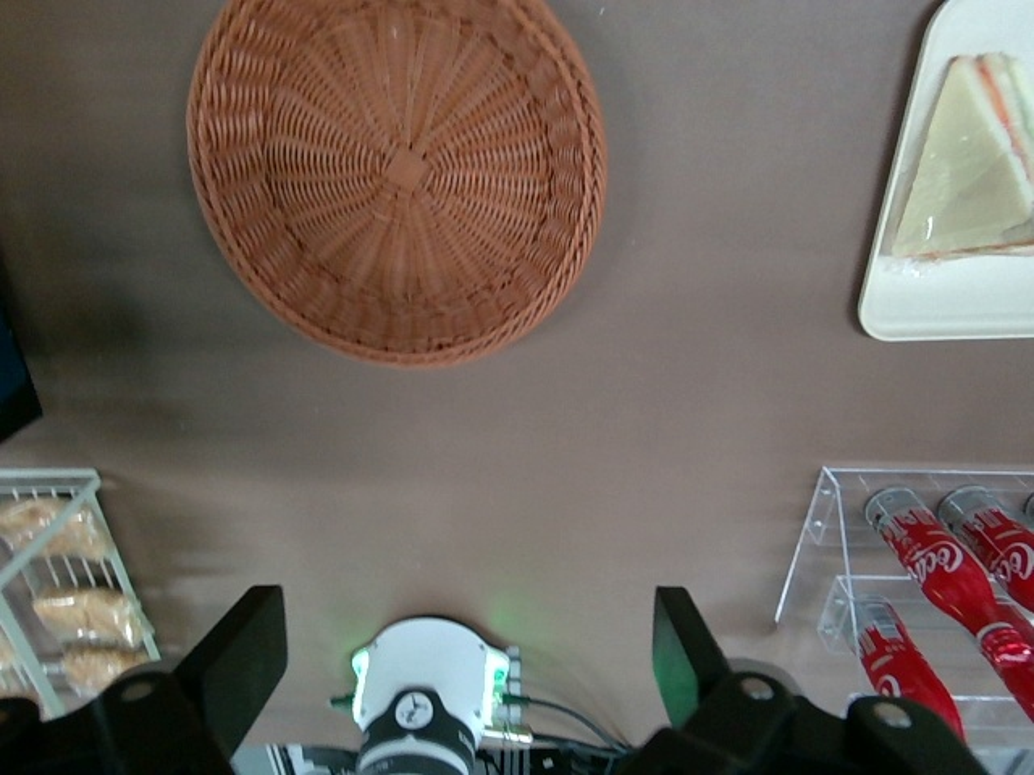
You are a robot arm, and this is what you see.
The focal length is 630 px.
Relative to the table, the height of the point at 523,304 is 0.047 m.
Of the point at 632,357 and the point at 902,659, the point at 902,659 is higher.
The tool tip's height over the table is 0.399 m.
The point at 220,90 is 0.041 m above the table.
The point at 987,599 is 0.147 m above the table.
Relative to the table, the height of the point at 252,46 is 0.032 m.
